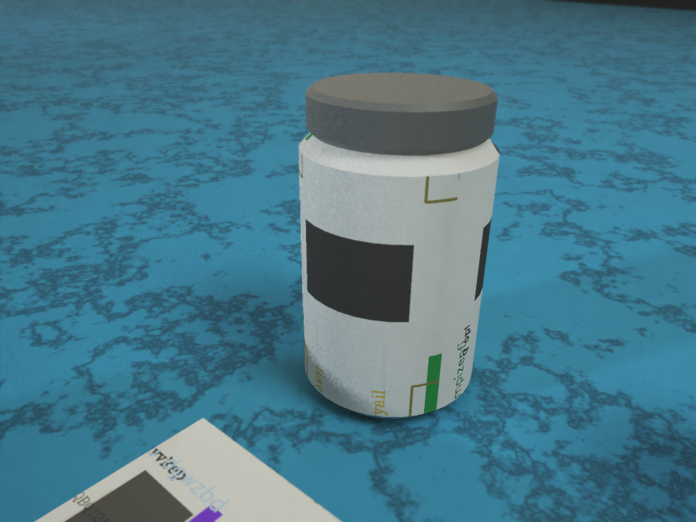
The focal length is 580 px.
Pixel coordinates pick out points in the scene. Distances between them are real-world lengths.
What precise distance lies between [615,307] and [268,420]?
0.605 ft

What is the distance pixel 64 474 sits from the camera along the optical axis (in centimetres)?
19.0

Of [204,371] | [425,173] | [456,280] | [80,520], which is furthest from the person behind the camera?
[204,371]

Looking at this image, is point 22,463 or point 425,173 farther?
point 22,463

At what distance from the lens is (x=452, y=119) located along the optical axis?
16.7cm

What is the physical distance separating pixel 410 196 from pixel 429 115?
2.4 centimetres

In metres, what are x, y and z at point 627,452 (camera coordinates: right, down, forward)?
(0.097, 0.067, 0.202)

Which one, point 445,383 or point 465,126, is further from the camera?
point 445,383

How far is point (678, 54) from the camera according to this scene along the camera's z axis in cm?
130.6

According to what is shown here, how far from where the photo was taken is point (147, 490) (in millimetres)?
135

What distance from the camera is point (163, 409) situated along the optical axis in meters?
0.219

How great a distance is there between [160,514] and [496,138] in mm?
541

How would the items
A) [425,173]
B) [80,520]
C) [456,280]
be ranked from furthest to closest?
[456,280]
[425,173]
[80,520]

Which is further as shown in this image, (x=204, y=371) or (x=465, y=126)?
(x=204, y=371)

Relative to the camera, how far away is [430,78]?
0.205 meters

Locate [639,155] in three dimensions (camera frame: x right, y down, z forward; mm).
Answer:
(274, -99, 545)

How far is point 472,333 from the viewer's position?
212mm

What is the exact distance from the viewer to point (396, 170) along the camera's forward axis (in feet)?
0.556

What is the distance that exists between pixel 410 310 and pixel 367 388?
0.116 feet

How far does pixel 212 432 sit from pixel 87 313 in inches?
6.24

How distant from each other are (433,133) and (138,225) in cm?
26.8

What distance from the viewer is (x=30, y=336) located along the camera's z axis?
26.3 centimetres

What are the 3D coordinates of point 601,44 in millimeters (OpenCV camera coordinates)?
(646, -552, 1477)
